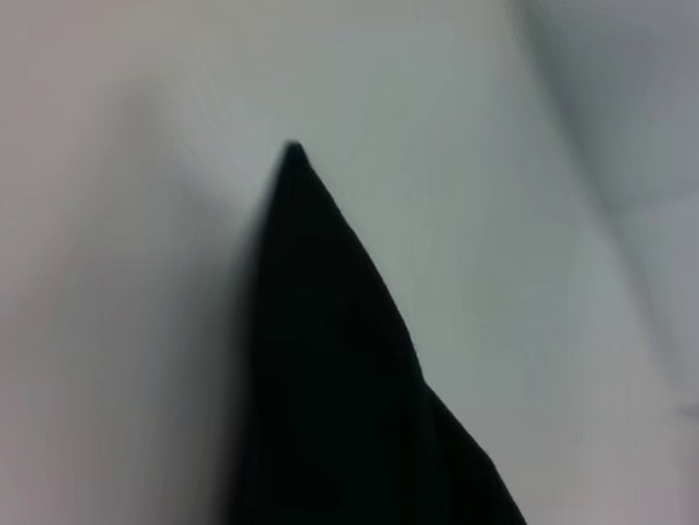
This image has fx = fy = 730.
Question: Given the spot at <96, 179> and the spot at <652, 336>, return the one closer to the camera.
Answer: the spot at <96, 179>

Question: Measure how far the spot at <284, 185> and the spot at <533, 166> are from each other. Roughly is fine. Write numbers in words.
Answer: four hundred ninety-six millimetres

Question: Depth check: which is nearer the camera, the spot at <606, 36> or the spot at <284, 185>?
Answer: the spot at <284, 185>

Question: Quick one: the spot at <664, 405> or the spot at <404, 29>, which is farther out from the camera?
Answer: the spot at <664, 405>

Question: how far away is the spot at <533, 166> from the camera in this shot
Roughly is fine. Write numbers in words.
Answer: seven hundred eighty millimetres

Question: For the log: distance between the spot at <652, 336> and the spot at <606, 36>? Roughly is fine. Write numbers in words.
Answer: four hundred sixty-five millimetres

